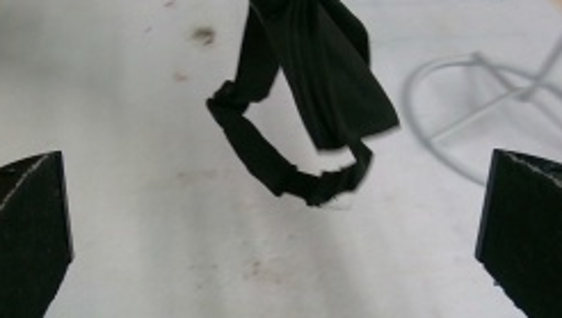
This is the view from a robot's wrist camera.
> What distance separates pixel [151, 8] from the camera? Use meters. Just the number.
0.406
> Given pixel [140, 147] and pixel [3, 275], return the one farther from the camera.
pixel [140, 147]
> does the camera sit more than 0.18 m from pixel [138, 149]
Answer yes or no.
Yes.
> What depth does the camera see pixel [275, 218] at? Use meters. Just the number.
0.282
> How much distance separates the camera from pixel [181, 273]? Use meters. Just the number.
0.250
